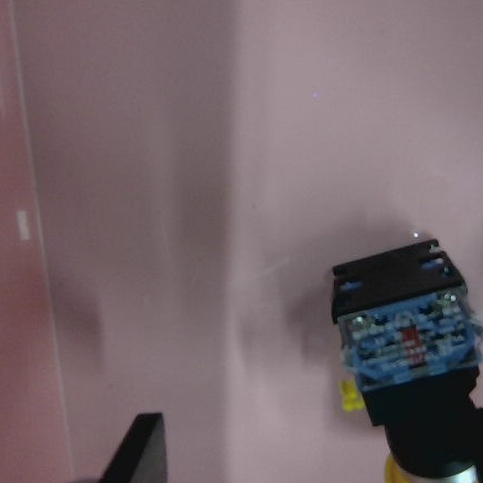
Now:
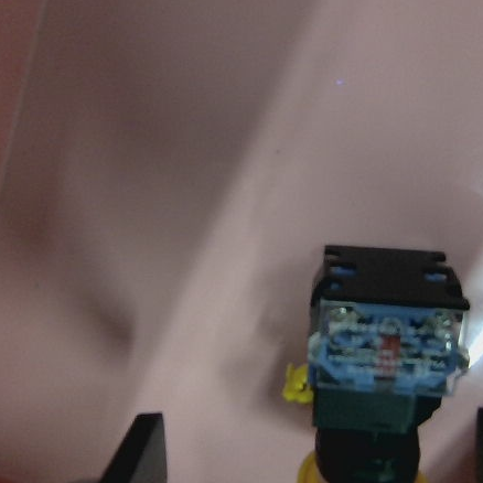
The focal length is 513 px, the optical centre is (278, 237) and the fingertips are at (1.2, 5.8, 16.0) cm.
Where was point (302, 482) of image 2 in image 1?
[391, 481]
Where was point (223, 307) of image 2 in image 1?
[267, 349]
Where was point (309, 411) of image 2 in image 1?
[367, 414]
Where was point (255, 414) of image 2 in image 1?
[332, 433]
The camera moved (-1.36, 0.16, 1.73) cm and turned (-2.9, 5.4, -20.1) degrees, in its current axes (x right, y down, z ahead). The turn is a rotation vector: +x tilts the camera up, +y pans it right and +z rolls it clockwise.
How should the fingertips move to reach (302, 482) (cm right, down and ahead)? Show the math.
Same point in image 1: (391, 481)
Lens distortion: small
Without the rotation = (391, 481) rotated by (2.9, -5.4, 20.1) degrees = (257, 463)
Shift in x = 257 - 302 = -45 px
Pixels from centre = 257 - 278 = -21 px
Depth = (focal length × move right - pixels from centre × move ahead) / shift = (513 × (-1.36) - (-21) × 1.73) / (-45) = (-697.68 - (-36.33)) / (-45) = -661.35 / (-45) = 14.7 cm
Right of the camera = (x - centre x) × depth / focal length = (302 - 278) × 14.7 / 513 = 0.7 cm
Down from the camera = (y - centre y) × depth / focal length = (482 - 237) × 14.7 / 513 = 7.0 cm
From the fingertips = (right, down, depth) - fingertips = (0.7, 7.0, 14.7) - (1.2, 5.8, 16.0) = (-0.5, 1.2, -1.3) cm
Between the fingers? maybe
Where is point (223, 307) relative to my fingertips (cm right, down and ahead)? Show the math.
Same point in image 1: (267, 349)
Lens distortion: small
Without the rotation = (267, 349) rotated by (2.9, -5.4, 20.1) degrees = (186, 305)
Shift in x = 186 - 223 = -37 px
Pixels from centre = 186 - 278 = -92 px
Depth = (focal length × move right - pixels from centre × move ahead) / shift = (513 × (-1.36) - (-92) × 1.73) / (-37) = (-697.68 - (-159.16)) / (-37) = -538.52 / (-37) = 14.6 cm
Right of the camera = (x - centre x) × depth / focal length = (223 - 278) × 14.6 / 513 = -1.6 cm
Down from the camera = (y - centre y) × depth / focal length = (307 - 237) × 14.6 / 513 = 2.0 cm
From the fingertips = (right, down, depth) - fingertips = (-1.6, 2.0, 14.6) - (1.2, 5.8, 16.0) = (-2.8, -3.8, -1.4) cm
Between the fingers? no
